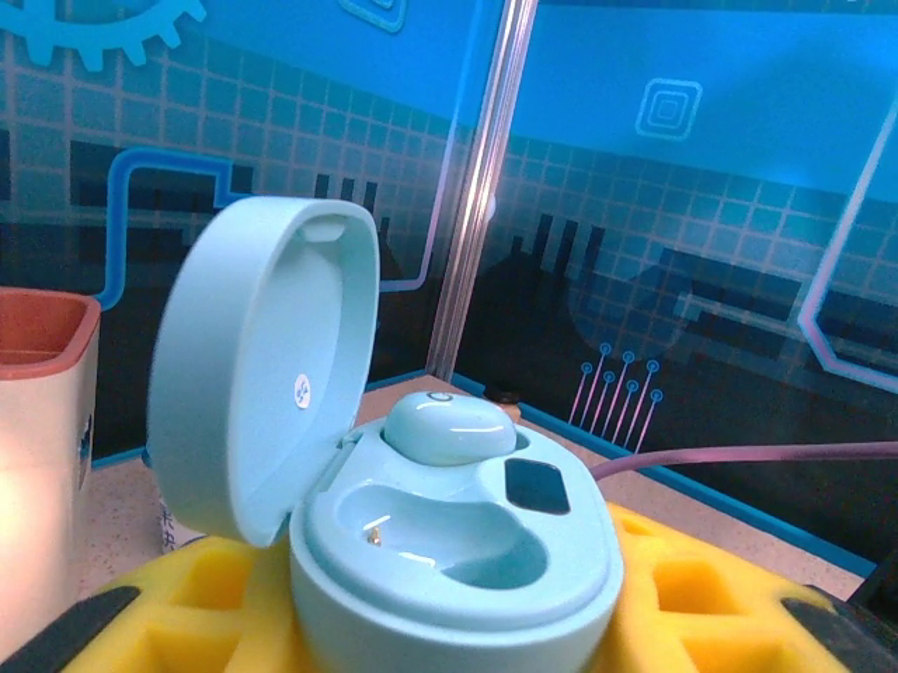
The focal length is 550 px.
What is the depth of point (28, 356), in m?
0.312
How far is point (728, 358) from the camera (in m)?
0.731
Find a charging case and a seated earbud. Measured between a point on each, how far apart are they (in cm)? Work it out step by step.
Charging case: pixel (453, 540), depth ≈ 6.7 cm
Seated earbud: pixel (438, 428), depth ≈ 7.9 cm
Offset across the image ≈ 1.2 cm
Depth offset = 7.9 - 6.7 = 1.2 cm
Straight-line distance = sqrt(offset across the image^2 + depth offset^2) = sqrt(1.2^2 + 1.2^2) = 1.7 cm
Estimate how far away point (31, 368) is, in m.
0.256
